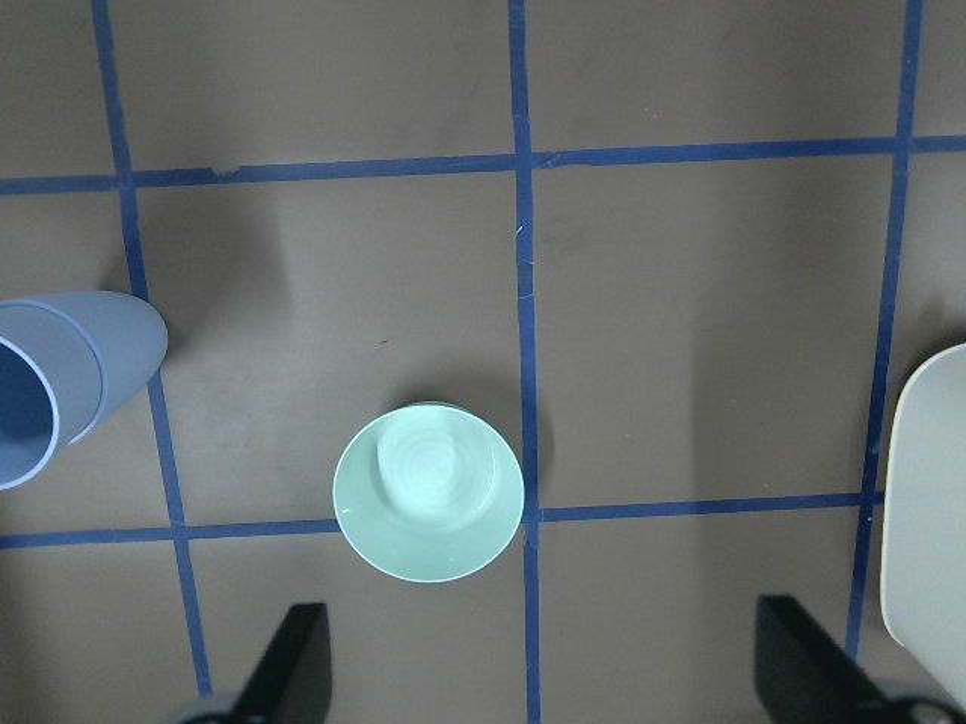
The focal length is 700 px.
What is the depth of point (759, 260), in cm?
44.9
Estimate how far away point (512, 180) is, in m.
0.434
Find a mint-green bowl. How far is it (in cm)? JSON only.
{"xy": [427, 489], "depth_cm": 47.8}
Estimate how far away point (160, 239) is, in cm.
43.8
